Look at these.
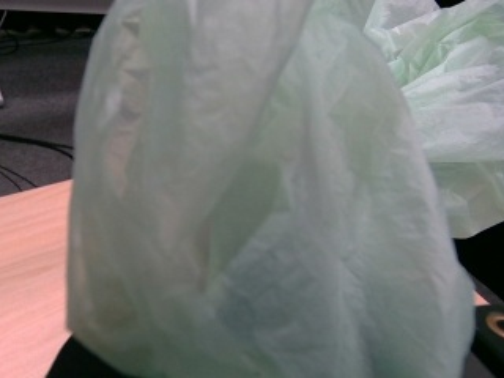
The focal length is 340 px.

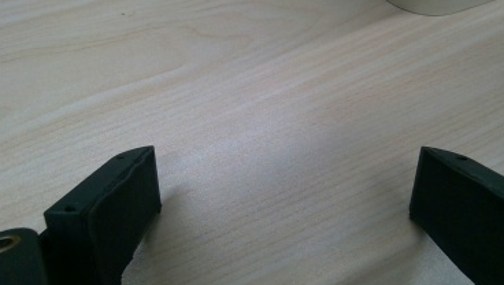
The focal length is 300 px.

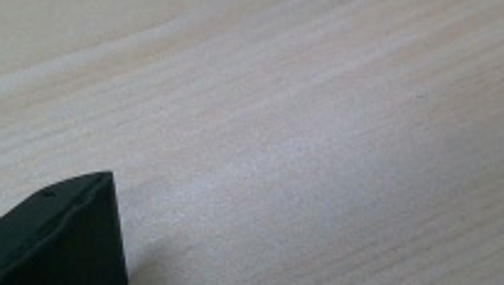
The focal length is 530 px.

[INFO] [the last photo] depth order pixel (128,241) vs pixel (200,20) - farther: Pixel (200,20)
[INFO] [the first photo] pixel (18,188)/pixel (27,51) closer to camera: Pixel (18,188)
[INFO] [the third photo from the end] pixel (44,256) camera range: 1 foot
